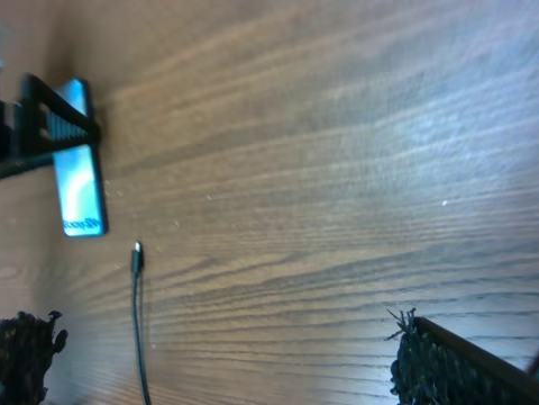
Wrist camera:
How far left or right of the fingertips is the phone (millimetres)? Roughly is fine. Number only. Count left as positive.
Answer: 158
Determine if the end effector, advanced 500mm along its pointing direction, would still be short of the phone. (yes/no)
Answer: no
